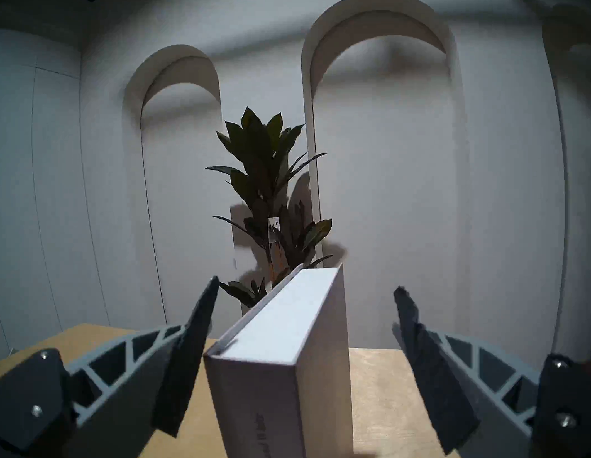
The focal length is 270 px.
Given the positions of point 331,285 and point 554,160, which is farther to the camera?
point 554,160

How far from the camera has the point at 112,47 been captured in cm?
172.5

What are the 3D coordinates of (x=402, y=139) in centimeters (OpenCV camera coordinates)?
(59.4, -50.4, 148.0)

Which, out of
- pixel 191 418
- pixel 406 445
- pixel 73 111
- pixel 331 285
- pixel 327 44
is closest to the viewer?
pixel 331 285

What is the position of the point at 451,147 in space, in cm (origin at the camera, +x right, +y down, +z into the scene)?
(84.6, -45.0, 140.8)

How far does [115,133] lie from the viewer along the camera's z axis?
177.3 cm

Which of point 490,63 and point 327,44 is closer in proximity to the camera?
point 490,63

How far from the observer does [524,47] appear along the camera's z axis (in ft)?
3.559

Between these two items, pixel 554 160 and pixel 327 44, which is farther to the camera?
pixel 327 44

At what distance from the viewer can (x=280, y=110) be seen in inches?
57.69

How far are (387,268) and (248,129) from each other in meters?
1.073

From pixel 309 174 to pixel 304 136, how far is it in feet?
0.667

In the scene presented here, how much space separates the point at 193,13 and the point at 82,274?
6.333ft

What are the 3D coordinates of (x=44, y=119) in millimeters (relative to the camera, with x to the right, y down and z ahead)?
(-1691, -760, 1547)

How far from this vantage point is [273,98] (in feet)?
4.819

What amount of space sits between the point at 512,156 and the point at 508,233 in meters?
0.373

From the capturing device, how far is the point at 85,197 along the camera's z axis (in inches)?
74.23

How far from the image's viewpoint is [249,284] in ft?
5.281

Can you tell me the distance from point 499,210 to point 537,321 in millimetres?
633

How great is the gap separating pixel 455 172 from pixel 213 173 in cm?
147.0

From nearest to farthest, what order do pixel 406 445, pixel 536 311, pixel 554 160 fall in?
pixel 406 445, pixel 554 160, pixel 536 311

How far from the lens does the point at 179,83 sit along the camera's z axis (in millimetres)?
1823

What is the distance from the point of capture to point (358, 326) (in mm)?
1651
